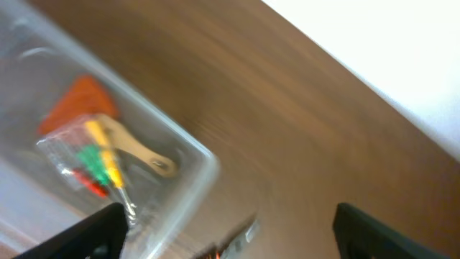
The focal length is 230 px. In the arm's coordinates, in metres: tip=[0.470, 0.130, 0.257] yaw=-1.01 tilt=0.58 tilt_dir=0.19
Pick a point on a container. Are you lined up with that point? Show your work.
Container: pixel (45, 60)
Going straight down, the gripper lands at: (188, 169)
Offset right in the image ≈ -0.203 m
Offset up in the image ≈ 0.153 m
Image right, in the arm's axes = (cos(yaw), sin(yaw)) = (cos(-1.01), sin(-1.01)) = (0.532, -0.847)
Image up, in the arm's axes = (-sin(yaw), cos(yaw)) = (0.847, 0.532)
Move = offset right × image right + offset up × image up = -0.203 × (0.532, -0.847) + 0.153 × (0.847, 0.532) = (0.022, 0.253) m
Target = tip + move = (0.470, 0.130) + (0.022, 0.253) = (0.492, 0.383) m
Length of the move = √(0.022² + 0.253²) = 0.254 m
Lined up (within 0.02 m)? 0.254 ≥ 0.02, so no
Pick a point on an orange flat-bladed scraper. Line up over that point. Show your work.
Orange flat-bladed scraper: pixel (87, 100)
Going straight down, the gripper lands at: (188, 169)
Offset right in the image ≈ -0.146 m
Offset up in the image ≈ 0.099 m
Image right, in the arm's axes = (cos(yaw), sin(yaw)) = (cos(-1.01), sin(-1.01)) = (0.532, -0.847)
Image up, in the arm's axes = (-sin(yaw), cos(yaw)) = (0.847, 0.532)
Move = offset right × image right + offset up × image up = -0.146 × (0.532, -0.847) + 0.099 × (0.847, 0.532) = (0.006, 0.176) m
Target = tip + move = (0.470, 0.130) + (0.006, 0.176) = (0.476, 0.306) m
Length of the move = √(0.006² + 0.176²) = 0.176 m
Lined up already (within 0.02 m)? 0.176 ≥ 0.02, so no
